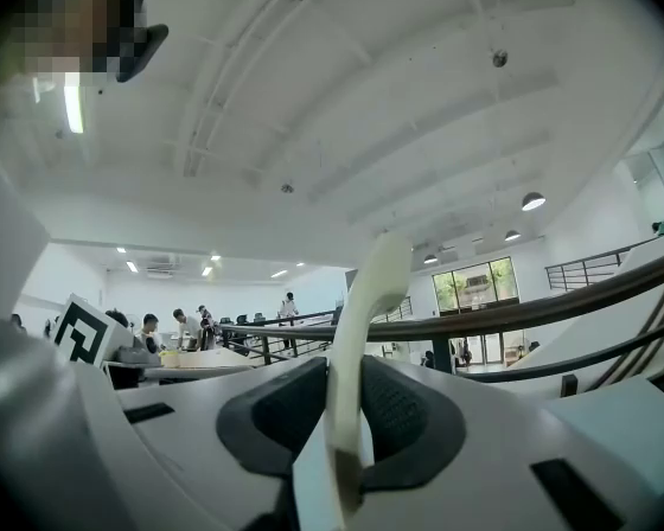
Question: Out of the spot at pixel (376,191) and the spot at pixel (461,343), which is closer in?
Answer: The spot at pixel (376,191).

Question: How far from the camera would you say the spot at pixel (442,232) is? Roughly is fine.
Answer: 5.5 m.

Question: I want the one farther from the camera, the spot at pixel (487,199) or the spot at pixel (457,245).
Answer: The spot at pixel (457,245).

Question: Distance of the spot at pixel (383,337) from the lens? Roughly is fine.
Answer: 0.7 m.

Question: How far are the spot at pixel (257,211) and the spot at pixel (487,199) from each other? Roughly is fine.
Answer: 5.9 m.

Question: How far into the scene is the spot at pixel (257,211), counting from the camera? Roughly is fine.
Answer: 3.6 m.

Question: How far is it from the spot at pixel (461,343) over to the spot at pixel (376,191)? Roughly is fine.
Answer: 7.0 m.

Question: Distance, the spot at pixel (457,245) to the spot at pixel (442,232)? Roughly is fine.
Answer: 0.8 m.

